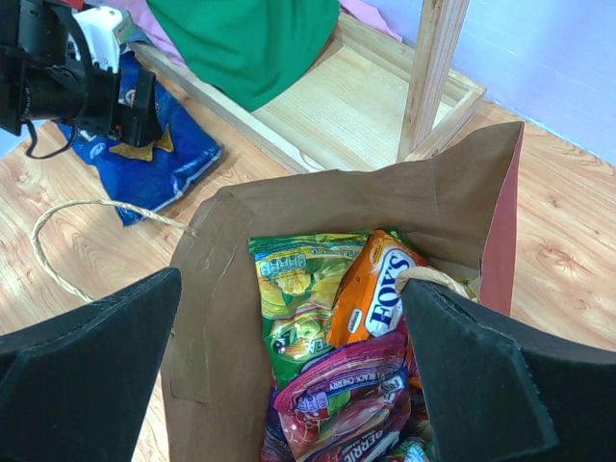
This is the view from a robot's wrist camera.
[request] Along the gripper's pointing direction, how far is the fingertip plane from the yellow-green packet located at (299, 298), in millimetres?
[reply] 85 millimetres
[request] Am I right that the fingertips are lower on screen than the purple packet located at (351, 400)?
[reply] No
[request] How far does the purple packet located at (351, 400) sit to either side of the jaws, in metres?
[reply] Right: 0.043 metres
